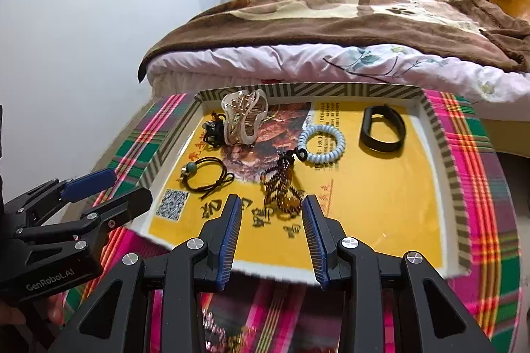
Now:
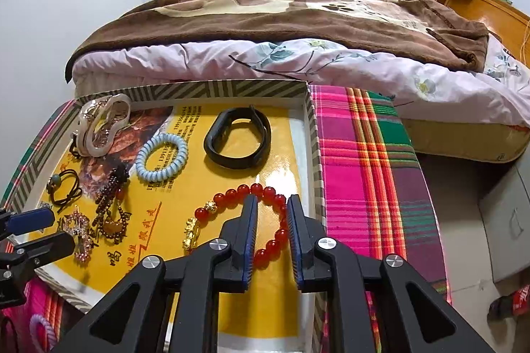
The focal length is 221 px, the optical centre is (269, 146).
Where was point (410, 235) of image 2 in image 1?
[494, 198]
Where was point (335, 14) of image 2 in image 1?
[401, 18]
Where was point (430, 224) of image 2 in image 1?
[504, 192]
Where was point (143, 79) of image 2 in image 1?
[231, 79]
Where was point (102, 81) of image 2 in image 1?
[184, 80]
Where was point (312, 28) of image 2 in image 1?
[388, 33]
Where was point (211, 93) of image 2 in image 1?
[348, 92]
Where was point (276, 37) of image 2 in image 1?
[361, 42]
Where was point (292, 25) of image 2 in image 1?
[368, 30]
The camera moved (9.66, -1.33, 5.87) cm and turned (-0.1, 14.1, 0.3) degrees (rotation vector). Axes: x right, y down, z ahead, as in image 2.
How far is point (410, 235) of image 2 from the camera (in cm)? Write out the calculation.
In image 1: (494, 198)
Lens distortion: too large to triangulate
Depth ~ 13.5 cm
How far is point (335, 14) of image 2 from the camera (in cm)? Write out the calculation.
In image 1: (401, 18)
Lens distortion: too large to triangulate
Depth ~ 68.1 cm
